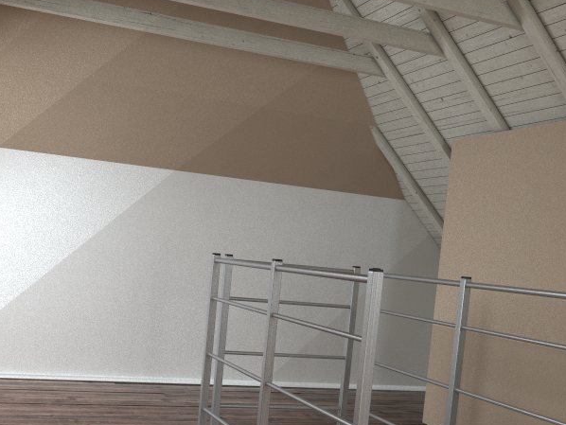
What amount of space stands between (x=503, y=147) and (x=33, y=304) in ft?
8.96

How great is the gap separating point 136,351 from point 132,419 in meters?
1.15

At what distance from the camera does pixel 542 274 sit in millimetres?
3697

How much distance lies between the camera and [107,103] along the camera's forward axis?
4757 millimetres

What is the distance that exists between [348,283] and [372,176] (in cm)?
71

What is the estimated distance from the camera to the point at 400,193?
5628 millimetres

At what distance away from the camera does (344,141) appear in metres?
5.28

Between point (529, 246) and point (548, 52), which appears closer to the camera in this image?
point (548, 52)

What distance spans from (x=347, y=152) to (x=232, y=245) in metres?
0.93

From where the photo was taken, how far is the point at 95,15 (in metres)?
4.15

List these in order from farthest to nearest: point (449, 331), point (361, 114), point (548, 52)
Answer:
point (361, 114)
point (449, 331)
point (548, 52)

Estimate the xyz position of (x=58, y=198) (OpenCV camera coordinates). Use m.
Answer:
(-1.29, -0.08, 4.86)

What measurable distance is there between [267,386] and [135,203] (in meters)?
2.32

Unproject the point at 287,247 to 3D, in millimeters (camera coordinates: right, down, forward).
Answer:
(28, 227, 5358)

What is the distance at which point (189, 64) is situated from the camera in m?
4.74

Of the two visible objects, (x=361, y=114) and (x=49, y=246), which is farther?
(x=361, y=114)

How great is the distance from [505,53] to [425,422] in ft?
6.41

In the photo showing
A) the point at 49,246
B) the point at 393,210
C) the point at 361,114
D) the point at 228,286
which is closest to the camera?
the point at 228,286

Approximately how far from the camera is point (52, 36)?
4471 millimetres

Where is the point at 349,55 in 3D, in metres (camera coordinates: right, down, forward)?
(0.36, -0.83, 4.62)

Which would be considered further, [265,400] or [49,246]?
[49,246]

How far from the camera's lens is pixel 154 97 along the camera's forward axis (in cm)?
480

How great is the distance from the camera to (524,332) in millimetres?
3755
